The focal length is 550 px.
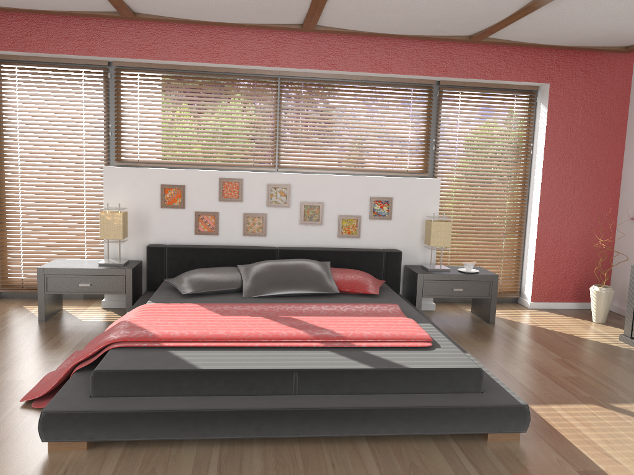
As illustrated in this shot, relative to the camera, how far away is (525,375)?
11.4 feet

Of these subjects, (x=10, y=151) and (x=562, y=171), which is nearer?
(x=10, y=151)

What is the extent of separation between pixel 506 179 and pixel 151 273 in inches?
132

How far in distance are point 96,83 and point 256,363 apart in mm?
3332

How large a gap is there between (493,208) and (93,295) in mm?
3811

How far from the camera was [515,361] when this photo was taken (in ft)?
12.2

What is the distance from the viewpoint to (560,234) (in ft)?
17.1

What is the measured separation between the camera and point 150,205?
4.64m

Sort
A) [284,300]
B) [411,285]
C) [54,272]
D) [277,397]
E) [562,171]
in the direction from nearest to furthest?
1. [277,397]
2. [284,300]
3. [54,272]
4. [411,285]
5. [562,171]

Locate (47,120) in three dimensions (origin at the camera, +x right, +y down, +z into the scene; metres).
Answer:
(-2.31, -1.00, 4.71)

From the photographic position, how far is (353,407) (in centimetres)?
247

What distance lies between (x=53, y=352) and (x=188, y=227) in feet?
5.02

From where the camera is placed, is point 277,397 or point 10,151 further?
point 10,151

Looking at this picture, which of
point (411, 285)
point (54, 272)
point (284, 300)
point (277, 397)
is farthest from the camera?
point (411, 285)

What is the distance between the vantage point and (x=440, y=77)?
491 cm

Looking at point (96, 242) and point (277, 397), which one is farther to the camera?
point (96, 242)

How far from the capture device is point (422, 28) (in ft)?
13.6

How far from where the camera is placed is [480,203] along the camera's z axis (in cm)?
525

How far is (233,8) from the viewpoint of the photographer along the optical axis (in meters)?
3.79

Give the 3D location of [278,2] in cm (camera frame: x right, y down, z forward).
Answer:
(-25, -157, 367)

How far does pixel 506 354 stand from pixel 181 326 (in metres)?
2.27

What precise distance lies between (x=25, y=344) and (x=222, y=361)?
184 cm

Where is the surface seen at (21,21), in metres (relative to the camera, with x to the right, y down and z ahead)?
(-2.39, -1.74, 4.43)
